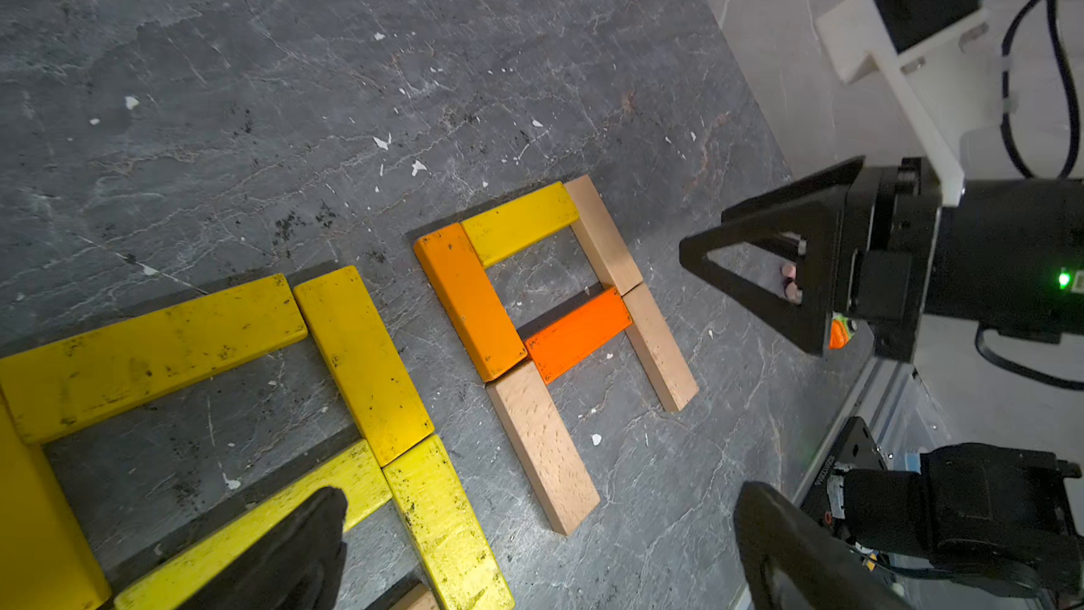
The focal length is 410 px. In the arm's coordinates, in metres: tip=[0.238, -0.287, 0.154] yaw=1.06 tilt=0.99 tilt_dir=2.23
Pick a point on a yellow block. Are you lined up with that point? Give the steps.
Yellow block: pixel (432, 501)
Going straight down, the gripper lands at: (408, 495)
Error right in the picture ≈ 0.012 m
Error up in the picture ≈ -0.003 m
Picture right, in the arm's axes = (cos(yaw), sin(yaw)) = (cos(1.06), sin(1.06)) = (0.489, 0.872)
Picture up, in the arm's axes = (-sin(yaw), cos(yaw)) = (-0.872, 0.489)
Move = error right * picture right + error up * picture up = 0.012 * (0.489, 0.872) + (-0.003) * (-0.872, 0.489) = (0.008, 0.009) m
Goal = tip + move = (0.238, -0.287) + (0.008, 0.009) = (0.246, -0.278) m
Distance to move = sqrt(0.008^2 + 0.009^2) = 0.012 m
Lined up (within 0.02 m)? 0.012 < 0.02, so yes
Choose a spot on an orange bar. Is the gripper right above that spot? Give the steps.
Orange bar: pixel (571, 340)
Going straight down, the gripper lands at: (408, 495)
Error right in the picture ≈ 0.094 m
Error up in the picture ≈ 0.084 m
Picture right, in the arm's axes = (cos(yaw), sin(yaw)) = (cos(1.06), sin(1.06)) = (0.489, 0.872)
Picture up, in the arm's axes = (-sin(yaw), cos(yaw)) = (-0.872, 0.489)
Move = error right * picture right + error up * picture up = 0.094 * (0.489, 0.872) + 0.084 * (-0.872, 0.489) = (-0.027, 0.123) m
Goal = tip + move = (0.238, -0.287) + (-0.027, 0.123) = (0.211, -0.164) m
Distance to move = sqrt((-0.027)^2 + 0.123^2) = 0.126 m
Lined up (within 0.02 m)? 0.126 >= 0.02, so no
